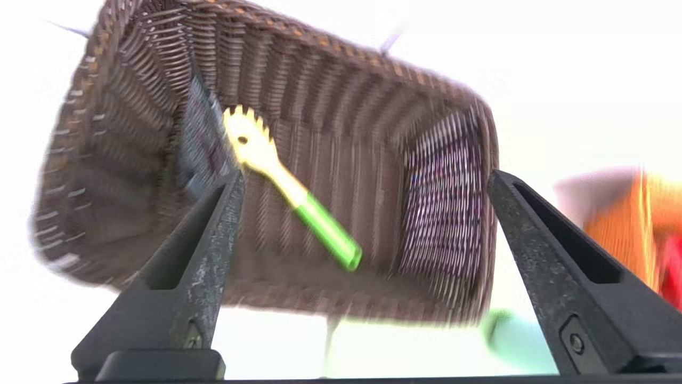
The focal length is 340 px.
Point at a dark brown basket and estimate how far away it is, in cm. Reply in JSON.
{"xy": [384, 134], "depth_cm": 35.8}
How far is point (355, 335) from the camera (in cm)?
31.8
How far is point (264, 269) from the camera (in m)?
0.25
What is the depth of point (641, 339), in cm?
6.2
